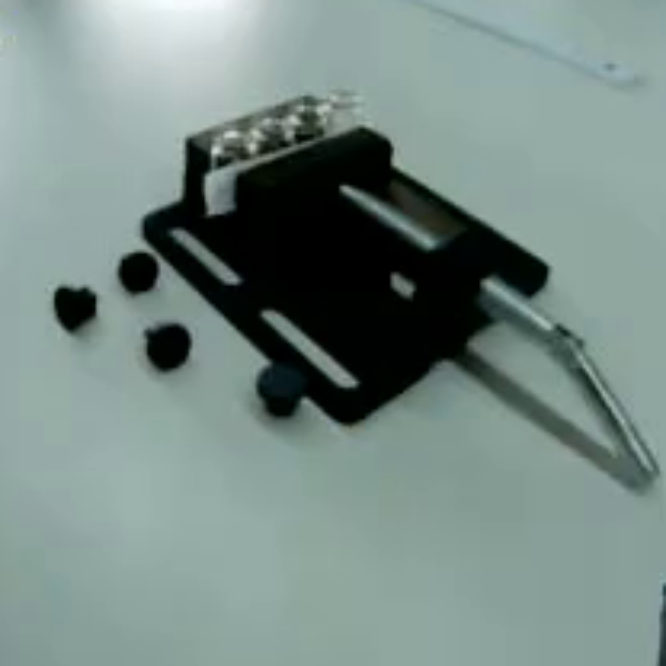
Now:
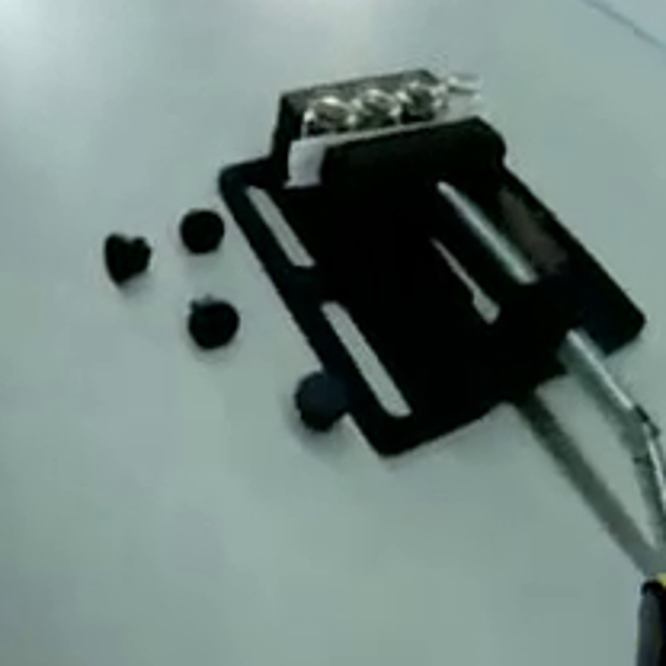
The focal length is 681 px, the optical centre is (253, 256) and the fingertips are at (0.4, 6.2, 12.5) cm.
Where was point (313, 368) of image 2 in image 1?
[264, 364]
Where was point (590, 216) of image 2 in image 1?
[480, 195]
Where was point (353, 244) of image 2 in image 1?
[275, 256]
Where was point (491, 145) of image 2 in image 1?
[379, 148]
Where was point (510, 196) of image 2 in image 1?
[403, 189]
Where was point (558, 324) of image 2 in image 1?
[472, 282]
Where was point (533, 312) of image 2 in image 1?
[446, 281]
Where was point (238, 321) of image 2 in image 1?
[190, 339]
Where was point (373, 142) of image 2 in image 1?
[273, 164]
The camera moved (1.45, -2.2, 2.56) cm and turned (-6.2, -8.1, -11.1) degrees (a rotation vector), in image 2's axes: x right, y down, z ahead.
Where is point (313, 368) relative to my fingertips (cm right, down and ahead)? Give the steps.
Same point in image 1: (264, 364)
Lens distortion: small
Corrected for the turn = (264, 364) rotated by (6.2, 8.1, 11.1) degrees = (346, 300)
Disparity in y = 300 - 368 = -68 px
Pixels from centre = 300 - 256 = 44 px
Depth = (focal length * move down - pixels from centre * move ahead) / disparity = (681 * (-2.2) - 44 * 2.56) / (-68) = (-1498.2 - 112.64) / (-68) = -1610.84 / (-68) = 23.7 cm
Right of the camera = (x - centre x) * depth / focal length = (313 - 253) * 23.7 / 681 = 2.1 cm
Down from the camera = (y - centre y) * depth / focal length = (368 - 256) * 23.7 / 681 = 3.9 cm
Offset = (right, down, depth) - fingertips = (2.1, 3.9, 23.7) - (0.4, 6.2, 12.5) = (1.7, -2.3, 11.2) cm
Would closing now pinch that exact spot? no
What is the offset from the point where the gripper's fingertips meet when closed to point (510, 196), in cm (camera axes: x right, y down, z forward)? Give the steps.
Same point in image 1: (403, 189)
Lens distortion: significant, but it mostly cancels in the depth
Corrected for the turn = (403, 189) rotated by (6.2, 8.1, 11.1) degrees = (529, 151)
Disparity in y = 151 - 196 = -45 px
Pixels from centre = 151 - 256 = -105 px
Depth = (focal length * move down - pixels from centre * move ahead) / disparity = (681 * (-2.2) - (-105) * 2.56) / (-45) = (-1498.2 - (-268.8)) / (-45) = -1229.4 / (-45) = 27.3 cm
Right of the camera ≈ 10.9 cm
Down from the camera ≈ -2.5 cm
Offset = (right, down, depth) - fingertips = (10.9, -2.5, 27.3) - (0.4, 6.2, 12.5) = (10.5, -8.7, 14.8) cm
Would closing now pinch that exact spot? no
